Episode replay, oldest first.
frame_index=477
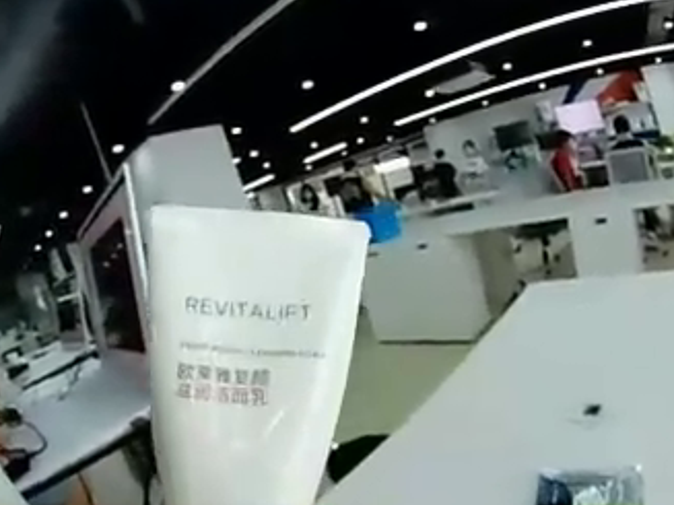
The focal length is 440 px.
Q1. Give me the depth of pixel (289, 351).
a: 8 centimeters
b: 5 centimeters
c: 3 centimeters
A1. a

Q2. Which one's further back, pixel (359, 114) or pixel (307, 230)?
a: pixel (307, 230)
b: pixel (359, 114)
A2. b

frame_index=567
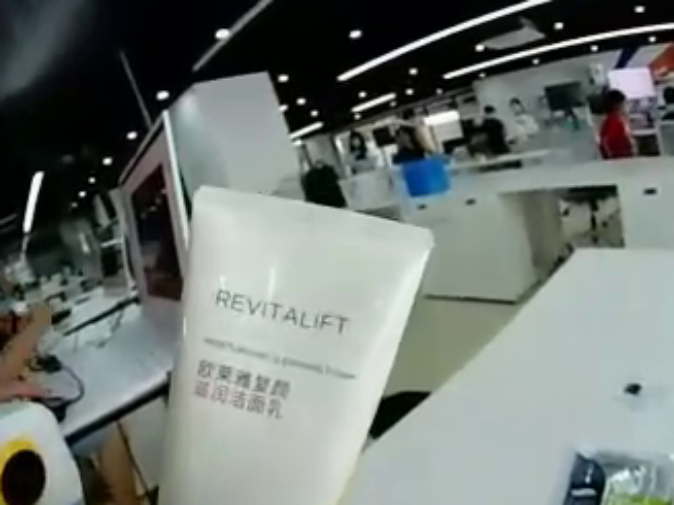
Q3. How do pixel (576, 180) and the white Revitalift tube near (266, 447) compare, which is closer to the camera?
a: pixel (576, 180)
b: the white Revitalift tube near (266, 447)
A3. b

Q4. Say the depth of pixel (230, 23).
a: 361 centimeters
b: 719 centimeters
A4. a

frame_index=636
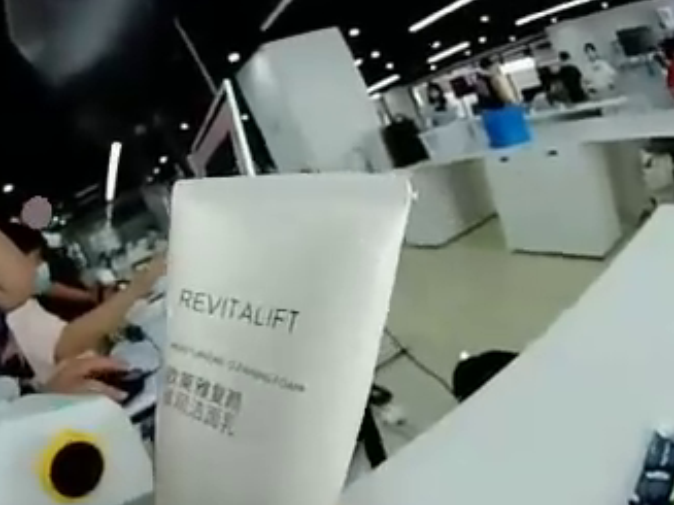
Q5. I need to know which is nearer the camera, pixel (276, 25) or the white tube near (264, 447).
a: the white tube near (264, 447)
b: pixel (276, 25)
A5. a

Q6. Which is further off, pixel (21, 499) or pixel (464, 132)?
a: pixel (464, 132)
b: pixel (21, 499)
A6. a

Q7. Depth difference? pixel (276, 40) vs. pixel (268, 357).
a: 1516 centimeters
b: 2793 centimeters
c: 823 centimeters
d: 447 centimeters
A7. d

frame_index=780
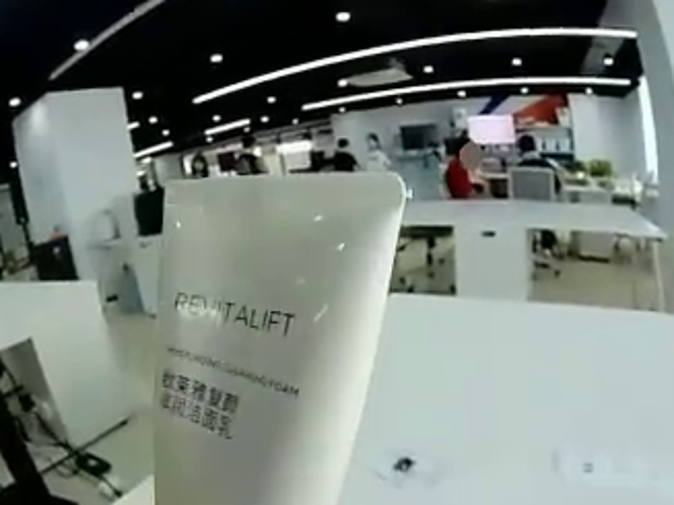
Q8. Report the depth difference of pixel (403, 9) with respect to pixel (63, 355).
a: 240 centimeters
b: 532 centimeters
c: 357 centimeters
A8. a

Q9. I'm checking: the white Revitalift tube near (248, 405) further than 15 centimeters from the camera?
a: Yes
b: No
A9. b

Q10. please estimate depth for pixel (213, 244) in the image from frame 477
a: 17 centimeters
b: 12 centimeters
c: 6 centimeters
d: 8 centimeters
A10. d

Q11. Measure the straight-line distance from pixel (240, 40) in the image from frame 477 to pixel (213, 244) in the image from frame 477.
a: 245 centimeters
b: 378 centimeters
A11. b

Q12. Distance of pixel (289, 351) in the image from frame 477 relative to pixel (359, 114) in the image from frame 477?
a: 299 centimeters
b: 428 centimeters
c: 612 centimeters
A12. c

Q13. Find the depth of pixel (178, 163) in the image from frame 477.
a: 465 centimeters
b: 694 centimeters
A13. a

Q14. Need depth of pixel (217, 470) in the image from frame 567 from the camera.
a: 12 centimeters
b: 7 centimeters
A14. b

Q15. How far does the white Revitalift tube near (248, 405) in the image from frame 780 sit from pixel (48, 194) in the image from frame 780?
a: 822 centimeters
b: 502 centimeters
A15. b

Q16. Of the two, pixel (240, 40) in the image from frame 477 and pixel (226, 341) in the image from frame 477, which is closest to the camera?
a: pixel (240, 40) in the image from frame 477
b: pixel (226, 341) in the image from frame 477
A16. b

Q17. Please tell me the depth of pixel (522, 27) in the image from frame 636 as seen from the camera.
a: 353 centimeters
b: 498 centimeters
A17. b

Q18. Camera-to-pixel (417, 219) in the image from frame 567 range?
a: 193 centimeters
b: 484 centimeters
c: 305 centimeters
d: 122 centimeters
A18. c

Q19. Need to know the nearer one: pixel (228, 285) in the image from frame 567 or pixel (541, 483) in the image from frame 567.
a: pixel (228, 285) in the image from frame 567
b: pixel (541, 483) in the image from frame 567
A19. a

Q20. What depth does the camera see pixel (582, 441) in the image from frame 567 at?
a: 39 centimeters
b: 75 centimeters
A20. a

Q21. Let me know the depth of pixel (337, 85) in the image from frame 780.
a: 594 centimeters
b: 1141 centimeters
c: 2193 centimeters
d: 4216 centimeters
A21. a

